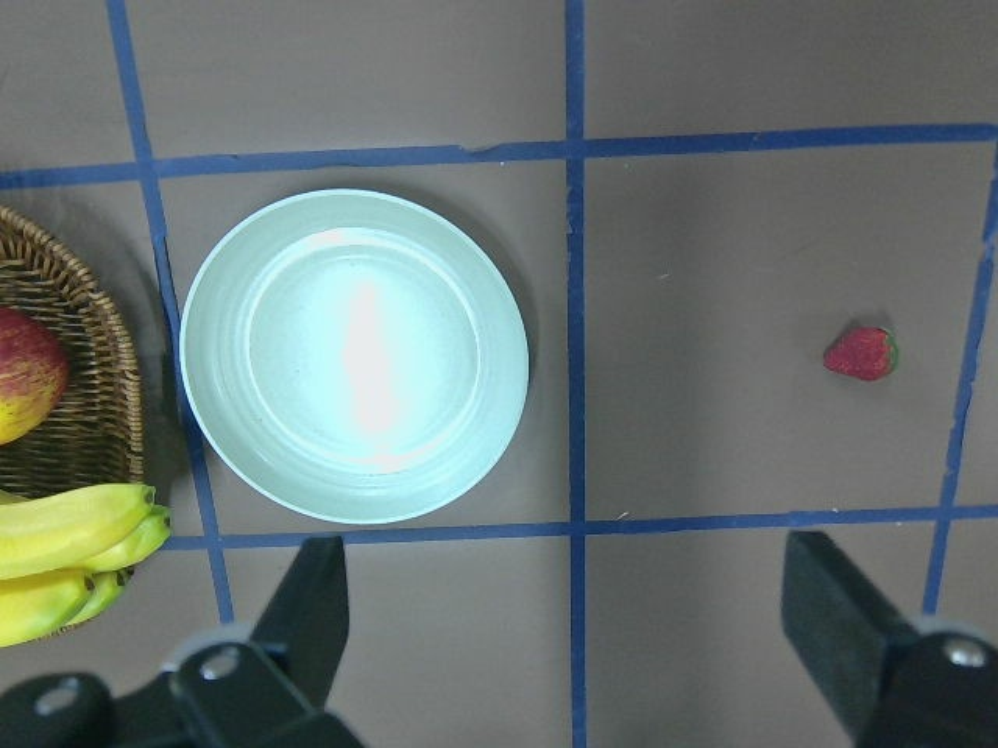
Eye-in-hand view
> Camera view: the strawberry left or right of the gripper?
right
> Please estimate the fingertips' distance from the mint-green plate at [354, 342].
0.290 meters
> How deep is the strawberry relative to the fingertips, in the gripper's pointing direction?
0.262 meters
